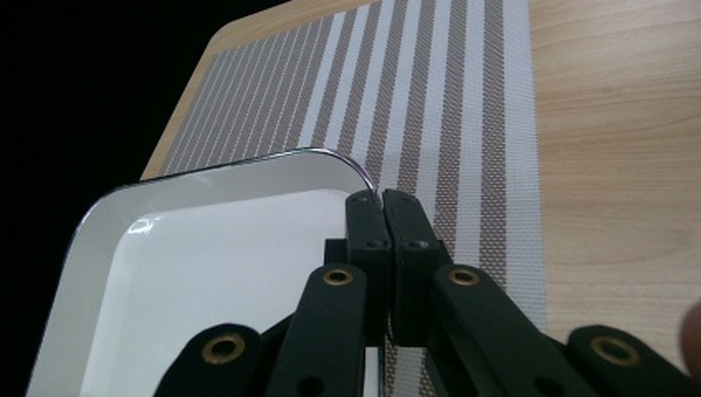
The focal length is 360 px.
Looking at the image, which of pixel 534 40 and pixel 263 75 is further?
pixel 263 75

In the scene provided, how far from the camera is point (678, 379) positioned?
0.159 ft

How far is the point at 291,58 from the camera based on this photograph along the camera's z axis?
310mm

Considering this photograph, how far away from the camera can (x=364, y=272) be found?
7.8 cm

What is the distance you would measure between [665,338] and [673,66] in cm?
12.4

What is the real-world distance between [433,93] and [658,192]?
12.3cm

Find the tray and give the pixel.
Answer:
[215,248]

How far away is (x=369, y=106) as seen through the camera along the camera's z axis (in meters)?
0.240

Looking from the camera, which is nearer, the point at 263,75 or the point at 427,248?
the point at 427,248

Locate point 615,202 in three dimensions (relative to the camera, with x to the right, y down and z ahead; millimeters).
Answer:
(112, 2, 150)

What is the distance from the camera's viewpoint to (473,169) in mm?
186

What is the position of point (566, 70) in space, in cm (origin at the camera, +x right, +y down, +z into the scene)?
(11.4, -6.8, 18.9)

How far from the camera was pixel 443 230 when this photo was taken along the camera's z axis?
17.7 cm

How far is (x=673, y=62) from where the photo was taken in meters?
0.166

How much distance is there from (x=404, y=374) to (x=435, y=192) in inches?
3.50

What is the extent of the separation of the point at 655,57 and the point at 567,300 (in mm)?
127

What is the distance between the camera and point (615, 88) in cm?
17.2

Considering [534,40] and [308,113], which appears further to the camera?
[308,113]
